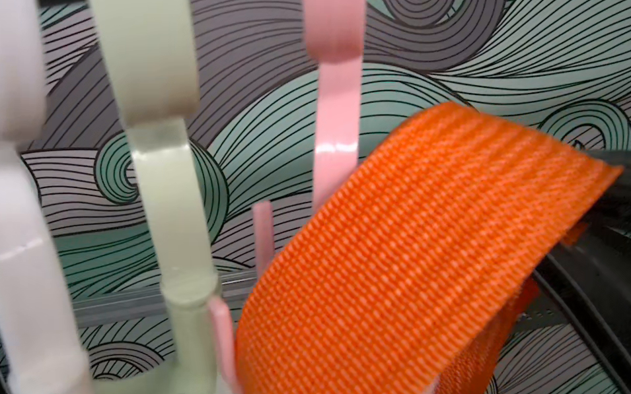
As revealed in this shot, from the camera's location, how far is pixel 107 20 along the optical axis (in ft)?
0.197

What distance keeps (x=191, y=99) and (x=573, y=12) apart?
0.682m

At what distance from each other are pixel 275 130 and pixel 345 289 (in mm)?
521

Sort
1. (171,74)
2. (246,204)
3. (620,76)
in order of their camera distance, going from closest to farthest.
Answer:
(171,74) < (246,204) < (620,76)

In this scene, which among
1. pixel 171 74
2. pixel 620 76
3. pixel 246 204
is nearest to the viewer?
pixel 171 74

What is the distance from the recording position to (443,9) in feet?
1.926

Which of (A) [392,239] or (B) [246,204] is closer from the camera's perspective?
(A) [392,239]

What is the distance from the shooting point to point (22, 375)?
68 millimetres

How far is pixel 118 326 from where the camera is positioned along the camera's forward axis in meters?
0.618

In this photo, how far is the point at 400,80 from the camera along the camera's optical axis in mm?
602

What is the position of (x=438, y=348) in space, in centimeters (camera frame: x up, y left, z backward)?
(-2.4, -2.0, -7.5)

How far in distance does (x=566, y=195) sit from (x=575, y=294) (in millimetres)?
42

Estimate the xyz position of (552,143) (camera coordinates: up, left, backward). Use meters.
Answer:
(0.009, -0.044, -0.090)

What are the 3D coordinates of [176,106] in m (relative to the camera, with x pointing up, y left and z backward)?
(0.013, 0.022, -0.069)

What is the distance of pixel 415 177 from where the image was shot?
8.5cm

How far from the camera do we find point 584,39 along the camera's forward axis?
0.635 metres

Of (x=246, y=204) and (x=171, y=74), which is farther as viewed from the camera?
(x=246, y=204)

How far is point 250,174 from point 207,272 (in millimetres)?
517

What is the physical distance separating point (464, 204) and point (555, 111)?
0.653 meters

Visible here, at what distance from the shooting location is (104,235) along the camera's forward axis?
0.578 metres

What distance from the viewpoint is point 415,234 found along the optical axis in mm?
82

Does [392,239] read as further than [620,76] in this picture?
No

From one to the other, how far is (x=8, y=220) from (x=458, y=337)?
2.96 inches
